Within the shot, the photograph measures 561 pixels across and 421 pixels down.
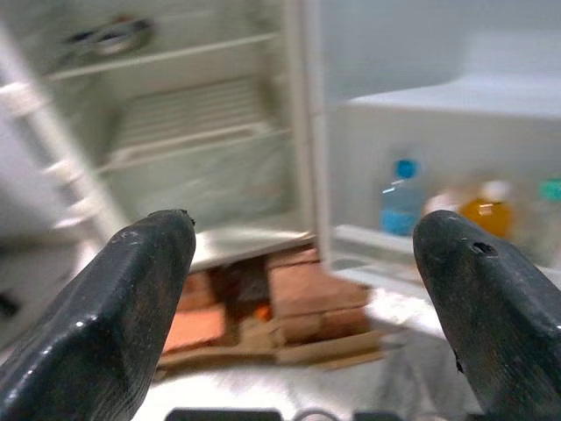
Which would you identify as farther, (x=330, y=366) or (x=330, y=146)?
(x=330, y=366)

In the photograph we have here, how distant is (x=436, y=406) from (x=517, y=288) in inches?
34.33

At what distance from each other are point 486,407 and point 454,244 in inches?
1.32

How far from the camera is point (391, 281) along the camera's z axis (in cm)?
62.8

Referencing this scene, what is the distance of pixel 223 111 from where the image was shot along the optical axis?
30.62 inches

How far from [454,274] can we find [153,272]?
66 millimetres

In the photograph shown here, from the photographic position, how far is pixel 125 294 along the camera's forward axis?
0.062 m

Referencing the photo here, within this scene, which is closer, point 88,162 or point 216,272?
point 88,162

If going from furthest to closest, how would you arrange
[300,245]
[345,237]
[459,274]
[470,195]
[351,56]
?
[300,245], [345,237], [470,195], [351,56], [459,274]

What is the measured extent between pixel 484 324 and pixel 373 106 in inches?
16.25

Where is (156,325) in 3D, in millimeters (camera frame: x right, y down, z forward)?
(-28, 25, 76)

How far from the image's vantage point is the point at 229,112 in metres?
0.772

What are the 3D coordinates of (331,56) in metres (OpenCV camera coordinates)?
(0.055, -0.181, 0.417)

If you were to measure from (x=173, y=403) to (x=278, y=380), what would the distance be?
247mm

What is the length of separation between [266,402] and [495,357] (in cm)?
85.1

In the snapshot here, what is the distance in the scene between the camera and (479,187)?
507mm

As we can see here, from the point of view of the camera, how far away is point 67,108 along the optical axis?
2.006 feet

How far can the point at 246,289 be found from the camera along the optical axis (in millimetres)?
1006

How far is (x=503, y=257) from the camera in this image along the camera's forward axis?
71 millimetres

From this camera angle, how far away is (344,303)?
0.802 metres

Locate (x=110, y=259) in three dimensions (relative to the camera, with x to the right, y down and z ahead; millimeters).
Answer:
(-34, 9, 68)

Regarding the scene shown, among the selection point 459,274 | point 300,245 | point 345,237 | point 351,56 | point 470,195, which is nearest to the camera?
point 459,274
